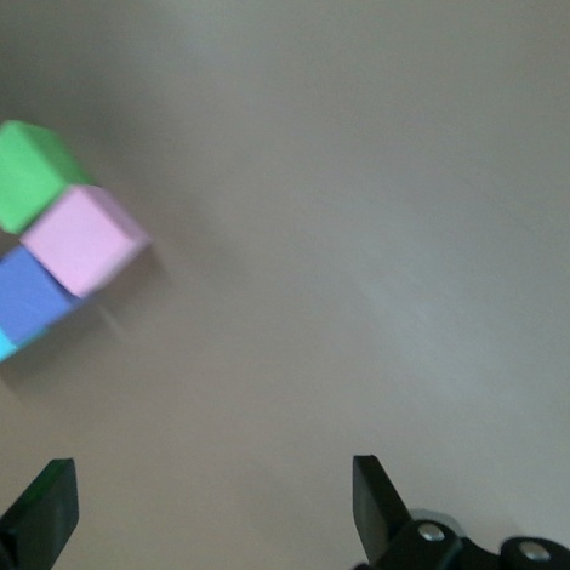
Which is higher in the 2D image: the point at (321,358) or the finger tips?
The point at (321,358).
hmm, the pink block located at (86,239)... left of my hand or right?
Left.
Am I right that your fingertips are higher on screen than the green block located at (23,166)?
No.
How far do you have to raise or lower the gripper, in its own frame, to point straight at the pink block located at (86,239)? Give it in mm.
Up: 78 millimetres.
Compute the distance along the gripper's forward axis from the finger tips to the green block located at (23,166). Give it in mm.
Roughly 196 millimetres.
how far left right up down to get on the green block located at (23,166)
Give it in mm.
Left: 151 millimetres / up: 131 millimetres.
